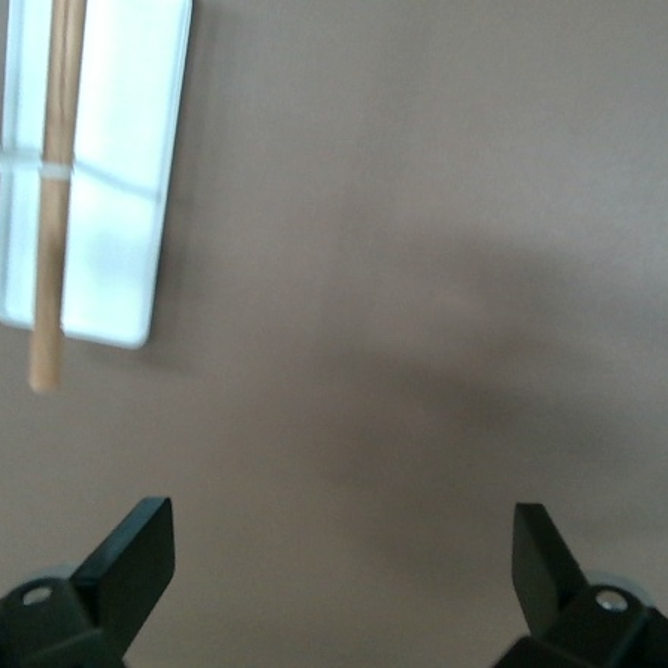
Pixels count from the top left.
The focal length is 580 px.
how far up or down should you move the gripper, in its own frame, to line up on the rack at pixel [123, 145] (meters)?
0.15 meters up
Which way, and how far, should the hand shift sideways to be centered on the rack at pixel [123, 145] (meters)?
0.16 meters to the left
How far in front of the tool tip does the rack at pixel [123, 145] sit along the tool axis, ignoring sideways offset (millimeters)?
~224 millimeters
